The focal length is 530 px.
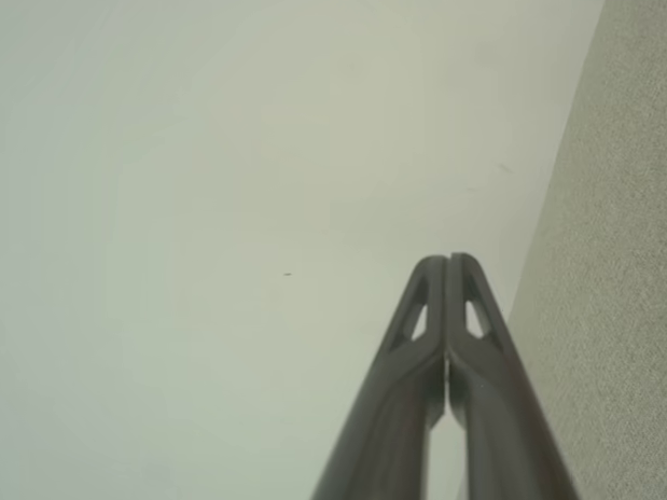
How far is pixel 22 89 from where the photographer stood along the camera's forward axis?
2.189 ft

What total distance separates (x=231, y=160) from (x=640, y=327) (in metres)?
0.511

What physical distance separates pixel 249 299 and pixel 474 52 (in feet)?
1.395

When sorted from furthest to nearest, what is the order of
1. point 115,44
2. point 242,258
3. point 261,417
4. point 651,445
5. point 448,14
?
point 261,417
point 242,258
point 115,44
point 448,14
point 651,445

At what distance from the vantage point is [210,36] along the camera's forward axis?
593mm

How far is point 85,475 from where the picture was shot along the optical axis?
82.5 cm

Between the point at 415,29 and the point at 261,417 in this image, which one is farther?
the point at 261,417

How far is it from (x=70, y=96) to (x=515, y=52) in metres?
0.493

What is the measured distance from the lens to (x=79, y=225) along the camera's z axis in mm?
734

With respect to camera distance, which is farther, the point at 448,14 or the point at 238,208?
the point at 238,208

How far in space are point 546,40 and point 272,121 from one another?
1.031 ft

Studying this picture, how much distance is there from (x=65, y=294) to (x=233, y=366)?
232 millimetres

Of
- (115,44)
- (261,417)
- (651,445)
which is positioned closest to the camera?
(651,445)

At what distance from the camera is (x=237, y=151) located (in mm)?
646

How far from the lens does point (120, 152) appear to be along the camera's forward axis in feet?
2.223

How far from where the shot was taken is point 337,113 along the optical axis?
0.600 metres

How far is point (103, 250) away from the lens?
2.439 feet

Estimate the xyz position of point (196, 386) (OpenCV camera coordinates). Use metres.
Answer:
(-0.193, 0.198, 0.825)

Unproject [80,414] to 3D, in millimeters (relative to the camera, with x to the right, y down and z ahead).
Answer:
(-332, 221, 791)

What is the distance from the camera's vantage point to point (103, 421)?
2.622 feet

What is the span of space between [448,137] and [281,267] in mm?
274

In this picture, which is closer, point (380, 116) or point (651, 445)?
point (651, 445)

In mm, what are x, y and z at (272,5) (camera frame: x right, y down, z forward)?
(-60, -250, 565)
